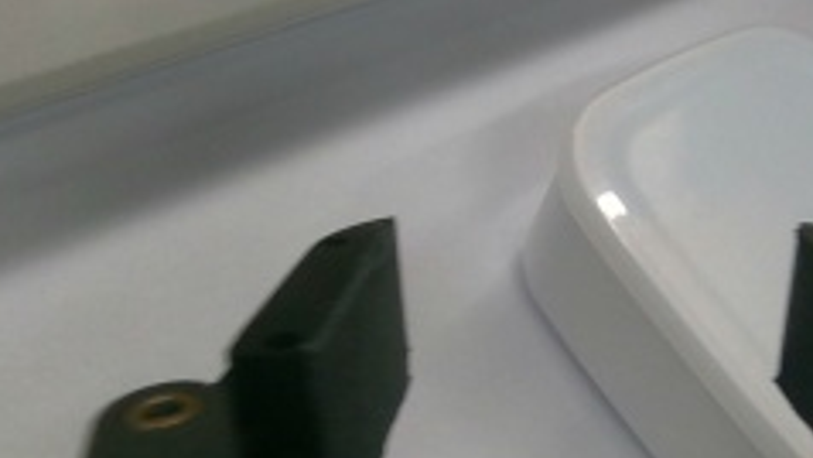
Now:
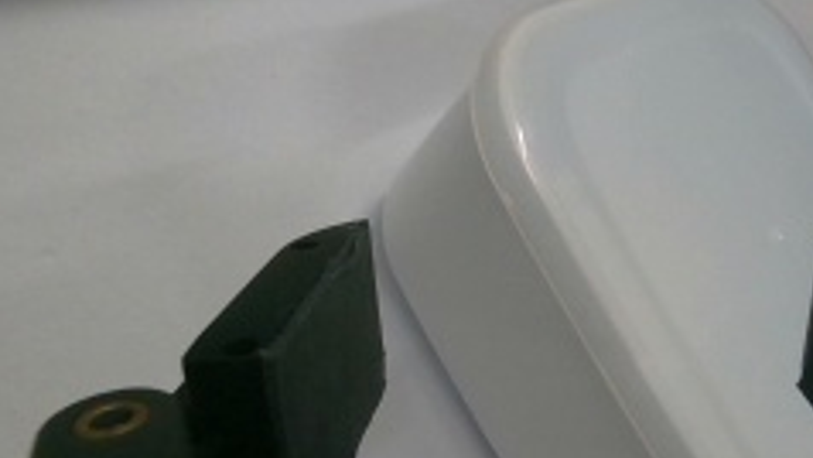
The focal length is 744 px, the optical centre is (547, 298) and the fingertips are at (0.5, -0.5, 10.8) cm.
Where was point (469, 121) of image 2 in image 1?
[559, 181]
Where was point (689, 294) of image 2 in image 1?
[747, 286]
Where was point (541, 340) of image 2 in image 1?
[639, 334]
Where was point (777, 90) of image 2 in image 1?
out of view
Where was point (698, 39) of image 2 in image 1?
[746, 82]
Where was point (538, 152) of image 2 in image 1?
[608, 195]
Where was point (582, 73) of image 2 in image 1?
[639, 130]
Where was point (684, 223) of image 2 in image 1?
[739, 231]
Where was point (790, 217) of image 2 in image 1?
out of view
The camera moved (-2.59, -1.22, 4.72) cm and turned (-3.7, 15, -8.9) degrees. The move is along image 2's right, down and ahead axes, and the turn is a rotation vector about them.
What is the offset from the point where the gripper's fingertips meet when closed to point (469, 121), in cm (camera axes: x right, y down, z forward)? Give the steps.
In image 1: (559, 181)
Lens distortion: small
Corrected for the turn = (559, 181) rotated by (3.7, -15, 8.9) degrees = (383, 115)
Parallax in x = 383 - 469 = -86 px
Pixels from centre = 383 - 547 = -164 px
Depth = (focal length * move right - pixels from centre * move ahead) / parallax = (744 * (-2.59) - (-164) * 4.72) / (-86) = (-1926.96 - (-774.08)) / (-86) = -1152.88 / (-86) = 13.4 cm
Right of the camera = (x - centre x) * depth / focal length = (469 - 547) * 13.4 / 744 = -1.4 cm
Down from the camera = (y - centre y) * depth / focal length = (121 - 298) * 13.4 / 744 = -3.2 cm
From the fingertips = (right, down, depth) - fingertips = (-1.4, -3.2, 13.4) - (0.5, -0.5, 10.8) = (-1.9, -2.7, 2.6) cm
If I closed now, would that point be between the fingertips? no
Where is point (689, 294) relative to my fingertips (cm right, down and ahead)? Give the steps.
In image 1: (747, 286)
Lens distortion: small
Corrected for the turn = (747, 286) rotated by (3.7, -15, 8.9) degrees = (552, 254)
Parallax in x = 552 - 689 = -137 px
Pixels from centre = 552 - 547 = 5 px
Depth = (focal length * move right - pixels from centre * move ahead) / parallax = (744 * (-2.59) - 5 * 4.72) / (-137) = (-1926.96 - 23.6) / (-137) = -1950.56 / (-137) = 14.2 cm
Right of the camera = (x - centre x) * depth / focal length = (689 - 547) * 14.2 / 744 = 2.7 cm
Down from the camera = (y - centre y) * depth / focal length = (294 - 298) * 14.2 / 744 = -0.1 cm
From the fingertips = (right, down, depth) - fingertips = (2.7, -0.1, 14.2) - (0.5, -0.5, 10.8) = (2.2, 0.4, 3.4) cm
If I closed now, would that point be between the fingertips? no
